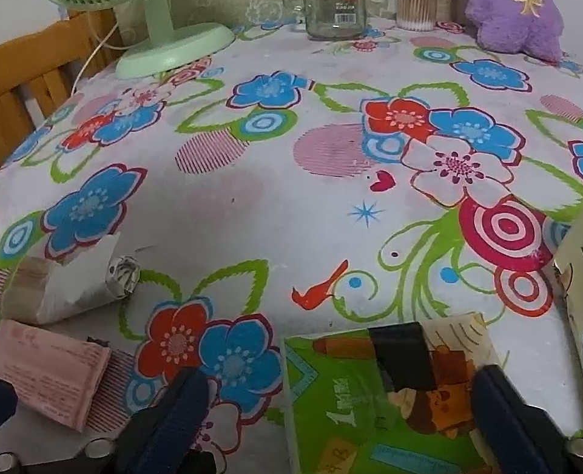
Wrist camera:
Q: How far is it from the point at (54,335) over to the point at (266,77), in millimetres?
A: Around 285 mm, point to point.
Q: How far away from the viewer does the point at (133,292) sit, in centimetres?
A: 17.1 cm.
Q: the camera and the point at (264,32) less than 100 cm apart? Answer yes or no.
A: yes
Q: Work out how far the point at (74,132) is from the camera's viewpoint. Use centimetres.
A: 33.8 cm, roughly.
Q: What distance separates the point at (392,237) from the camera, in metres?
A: The point at (392,237) sits about 0.173 m away.
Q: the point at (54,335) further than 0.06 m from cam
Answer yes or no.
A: yes
